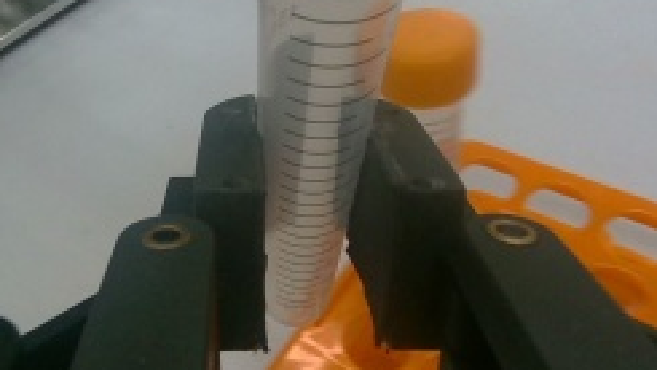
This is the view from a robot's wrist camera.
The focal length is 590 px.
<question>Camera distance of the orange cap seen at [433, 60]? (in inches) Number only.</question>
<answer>4.4</answer>
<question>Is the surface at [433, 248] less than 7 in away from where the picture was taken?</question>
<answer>Yes</answer>
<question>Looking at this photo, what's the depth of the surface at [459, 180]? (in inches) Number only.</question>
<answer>3.2</answer>
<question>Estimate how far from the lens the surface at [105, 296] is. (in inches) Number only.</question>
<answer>2.4</answer>
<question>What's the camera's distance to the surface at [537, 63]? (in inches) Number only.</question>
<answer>12.1</answer>
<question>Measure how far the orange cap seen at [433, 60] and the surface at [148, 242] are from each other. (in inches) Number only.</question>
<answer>2.6</answer>
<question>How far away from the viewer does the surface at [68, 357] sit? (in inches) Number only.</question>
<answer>2.6</answer>
